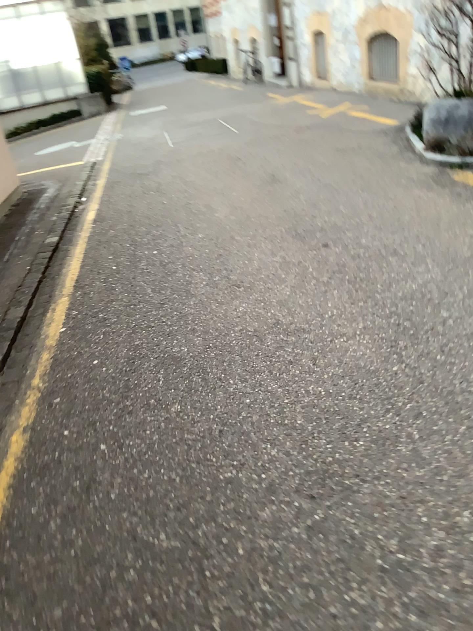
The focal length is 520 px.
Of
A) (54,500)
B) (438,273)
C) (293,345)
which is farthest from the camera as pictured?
(438,273)

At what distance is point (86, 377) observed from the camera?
2615 mm

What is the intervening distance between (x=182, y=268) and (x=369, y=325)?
1589 millimetres

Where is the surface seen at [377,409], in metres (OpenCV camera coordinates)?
(0.54, 0.39, 2.00)

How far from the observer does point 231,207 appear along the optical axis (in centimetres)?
477

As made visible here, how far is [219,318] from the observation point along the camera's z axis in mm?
2928

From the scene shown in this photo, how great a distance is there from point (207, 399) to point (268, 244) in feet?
5.99

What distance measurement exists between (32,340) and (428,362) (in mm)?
2242

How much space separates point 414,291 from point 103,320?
1.81m

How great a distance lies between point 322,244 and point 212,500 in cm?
229

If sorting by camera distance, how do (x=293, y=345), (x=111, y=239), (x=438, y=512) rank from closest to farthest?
1. (x=438, y=512)
2. (x=293, y=345)
3. (x=111, y=239)

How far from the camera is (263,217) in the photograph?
4383 millimetres

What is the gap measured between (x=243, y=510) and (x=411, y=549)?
0.52 m

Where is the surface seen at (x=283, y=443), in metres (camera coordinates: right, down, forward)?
(0.18, 0.50, 1.93)

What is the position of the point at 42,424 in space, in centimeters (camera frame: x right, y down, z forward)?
(-86, 51, 232)

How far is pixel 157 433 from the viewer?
6.93 ft

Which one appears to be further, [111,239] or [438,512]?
[111,239]

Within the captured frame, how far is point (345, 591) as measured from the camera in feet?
4.53

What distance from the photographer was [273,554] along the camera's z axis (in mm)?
1518

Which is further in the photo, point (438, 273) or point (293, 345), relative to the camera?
point (438, 273)

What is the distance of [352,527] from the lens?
61.1 inches

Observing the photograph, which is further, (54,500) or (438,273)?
(438,273)

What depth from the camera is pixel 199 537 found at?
5.33 ft
